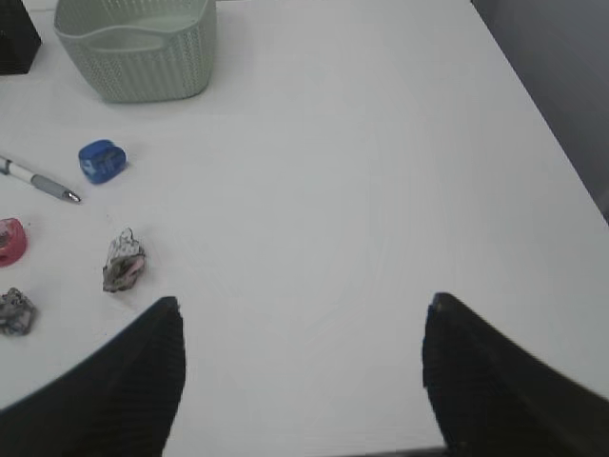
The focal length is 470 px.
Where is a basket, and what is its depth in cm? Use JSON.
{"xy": [138, 39], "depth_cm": 44.9}
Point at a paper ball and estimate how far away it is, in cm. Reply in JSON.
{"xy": [125, 260], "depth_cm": 36.4}
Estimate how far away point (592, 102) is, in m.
0.55
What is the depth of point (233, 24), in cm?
62.5
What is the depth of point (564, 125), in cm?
59.9
